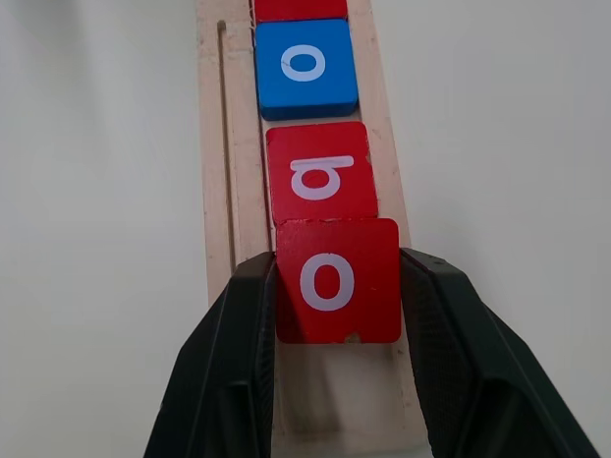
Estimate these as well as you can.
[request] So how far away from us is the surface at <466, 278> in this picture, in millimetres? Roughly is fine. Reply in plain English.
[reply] In this image, the depth of the surface at <466, 278> is roughly 75 millimetres.
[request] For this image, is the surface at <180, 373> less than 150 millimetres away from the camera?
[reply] yes
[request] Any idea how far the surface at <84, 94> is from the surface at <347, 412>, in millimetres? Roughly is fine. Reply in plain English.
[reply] The distance separating the surface at <84, 94> and the surface at <347, 412> is roughly 147 millimetres.
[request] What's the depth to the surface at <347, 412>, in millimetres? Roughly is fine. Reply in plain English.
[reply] The surface at <347, 412> has a depth from the camera of 102 millimetres.
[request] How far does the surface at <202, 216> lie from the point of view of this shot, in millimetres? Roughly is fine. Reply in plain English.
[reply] The surface at <202, 216> has a depth from the camera of 136 millimetres.
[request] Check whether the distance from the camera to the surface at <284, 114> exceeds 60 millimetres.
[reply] yes
